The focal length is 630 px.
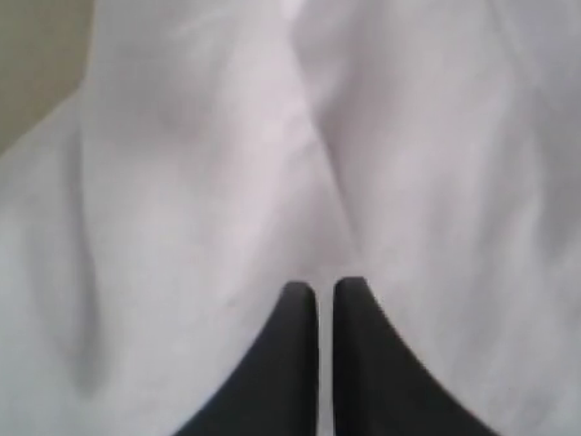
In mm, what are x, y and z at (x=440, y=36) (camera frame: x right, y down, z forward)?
(43, -52, 177)

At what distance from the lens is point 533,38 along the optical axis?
0.171 meters

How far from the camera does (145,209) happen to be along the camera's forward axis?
0.604 ft

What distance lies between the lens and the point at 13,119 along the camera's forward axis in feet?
0.685

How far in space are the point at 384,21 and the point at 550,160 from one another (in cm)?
6.2

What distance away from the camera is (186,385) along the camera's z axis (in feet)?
0.587

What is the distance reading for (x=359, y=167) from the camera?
17.8 cm

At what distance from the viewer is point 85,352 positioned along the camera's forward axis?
18.4 cm

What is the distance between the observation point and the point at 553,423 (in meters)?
0.158

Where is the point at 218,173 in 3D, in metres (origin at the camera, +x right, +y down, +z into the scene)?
(-0.020, -0.013, 0.183)

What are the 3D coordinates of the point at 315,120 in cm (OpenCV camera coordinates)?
(0.7, -2.8, 18.3)

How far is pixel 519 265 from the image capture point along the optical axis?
0.542 ft

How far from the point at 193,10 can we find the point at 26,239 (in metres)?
0.084

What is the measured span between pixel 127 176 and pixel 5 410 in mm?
72

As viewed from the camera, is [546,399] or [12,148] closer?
[546,399]

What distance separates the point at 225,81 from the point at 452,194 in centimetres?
7.3

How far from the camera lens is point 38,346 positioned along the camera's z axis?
189 mm

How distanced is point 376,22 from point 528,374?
10.4cm

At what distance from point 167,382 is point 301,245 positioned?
0.167ft
